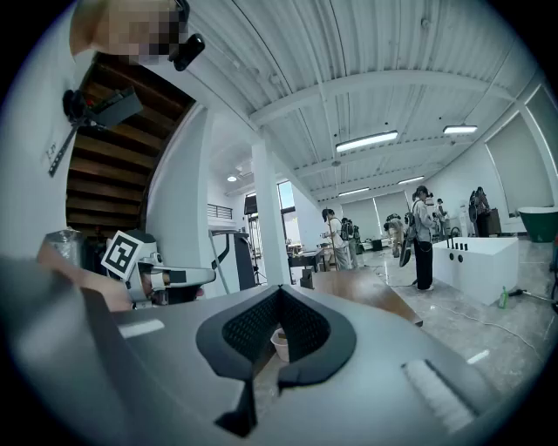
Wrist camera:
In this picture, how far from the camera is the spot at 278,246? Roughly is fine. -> It's roughly 1.5 m from the lens.
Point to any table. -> 362,291
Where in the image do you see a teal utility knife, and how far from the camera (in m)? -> I don't see a teal utility knife.
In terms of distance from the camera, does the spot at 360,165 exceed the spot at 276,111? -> Yes.
